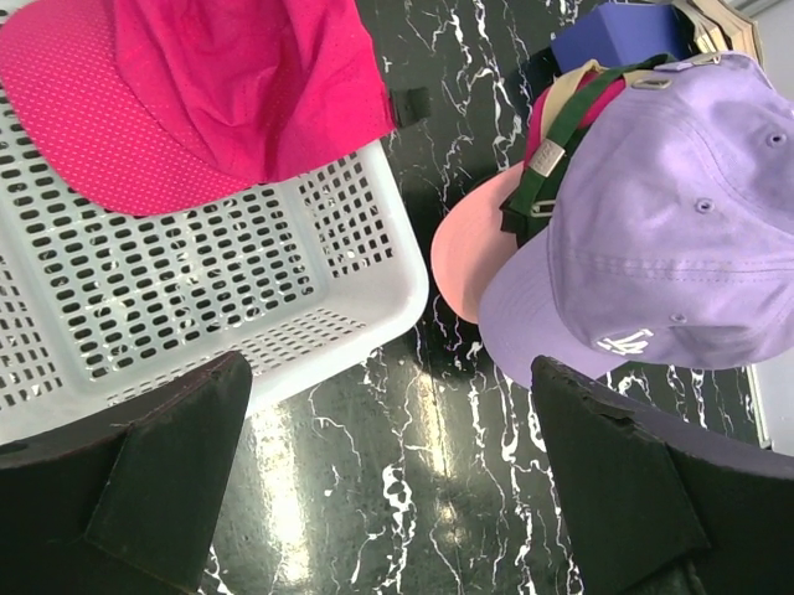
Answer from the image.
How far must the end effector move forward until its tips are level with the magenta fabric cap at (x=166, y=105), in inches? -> Approx. 8.7 in.
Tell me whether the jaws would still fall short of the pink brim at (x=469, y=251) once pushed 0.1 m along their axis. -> Yes.
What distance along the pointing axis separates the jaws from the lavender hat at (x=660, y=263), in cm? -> Approx. 10.5 cm.
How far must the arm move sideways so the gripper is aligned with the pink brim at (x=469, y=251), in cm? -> Right 5.8 cm.
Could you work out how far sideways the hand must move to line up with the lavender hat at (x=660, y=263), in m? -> Right 0.144 m.
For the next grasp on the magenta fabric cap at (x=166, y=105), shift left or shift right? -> Left.
